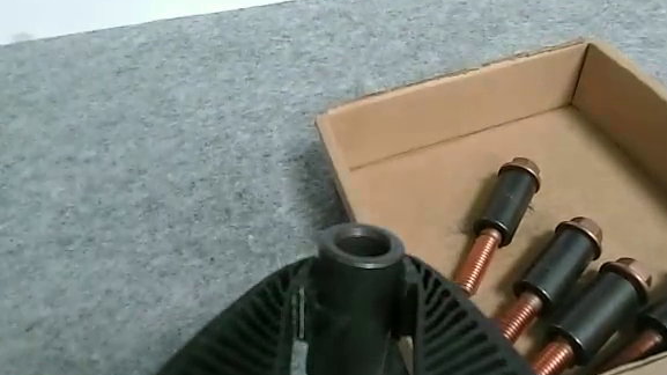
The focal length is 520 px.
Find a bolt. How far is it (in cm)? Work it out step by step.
Pixel: (517, 184)
Edges: (479, 217), (514, 235)
Span in the image = sqrt((514 - 479)**2 + (235 - 217)**2) = 39 px
Physical span ~ 1.6 cm
Distance from the camera = focal length * physical span / span in the image = 520 * 1.6 / 39 = 21.3 cm
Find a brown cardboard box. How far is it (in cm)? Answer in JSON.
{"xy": [628, 159], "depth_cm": 26.2}
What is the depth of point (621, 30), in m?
0.35
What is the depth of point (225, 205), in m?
0.26
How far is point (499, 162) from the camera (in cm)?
26.8
